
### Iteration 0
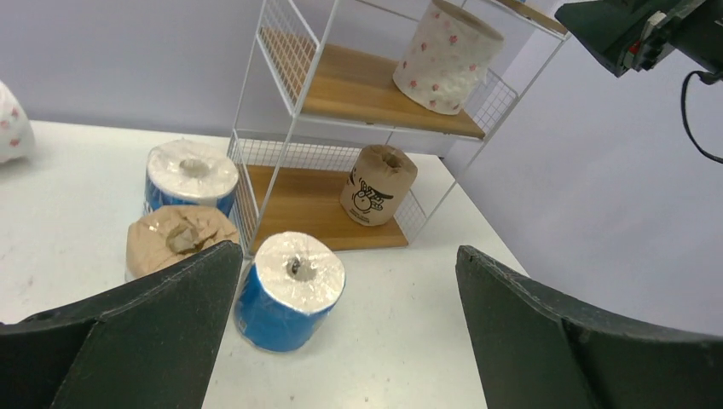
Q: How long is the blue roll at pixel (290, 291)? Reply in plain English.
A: Approximately 0.144 meters.

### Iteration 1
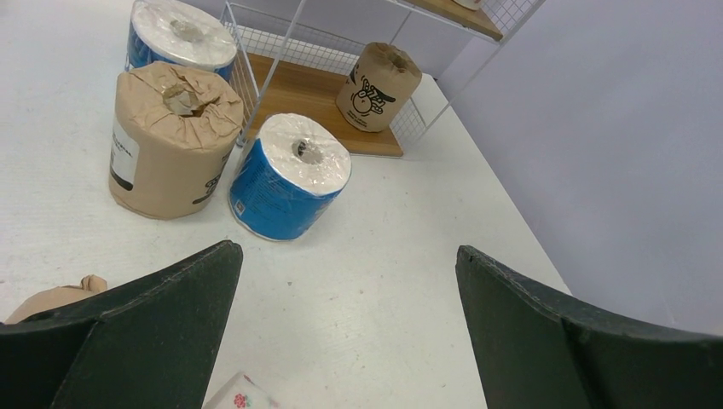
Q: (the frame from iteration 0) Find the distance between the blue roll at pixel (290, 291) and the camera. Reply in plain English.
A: Depth: 0.397 meters.
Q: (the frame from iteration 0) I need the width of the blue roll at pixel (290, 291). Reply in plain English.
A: Maybe 0.097 meters.
